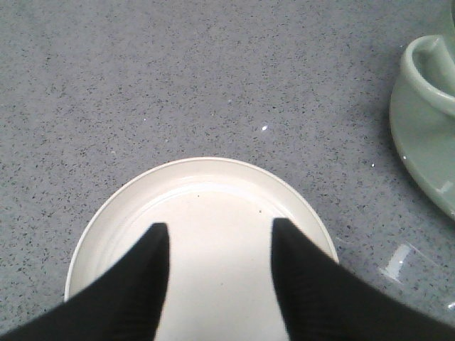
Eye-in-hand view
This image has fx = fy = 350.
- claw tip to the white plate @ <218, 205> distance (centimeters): 19
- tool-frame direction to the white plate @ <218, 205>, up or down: down
